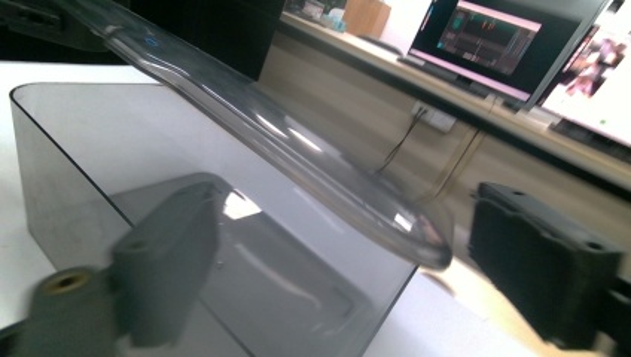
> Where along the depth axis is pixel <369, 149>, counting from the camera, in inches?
59.0 inches
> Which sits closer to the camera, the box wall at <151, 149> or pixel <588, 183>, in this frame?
the box wall at <151, 149>
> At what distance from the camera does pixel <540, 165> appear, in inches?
46.8 inches
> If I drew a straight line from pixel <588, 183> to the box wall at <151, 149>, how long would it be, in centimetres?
100.9 centimetres
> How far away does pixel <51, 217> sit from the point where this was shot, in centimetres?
18.3 centimetres
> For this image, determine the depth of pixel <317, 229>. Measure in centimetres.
29.6 centimetres
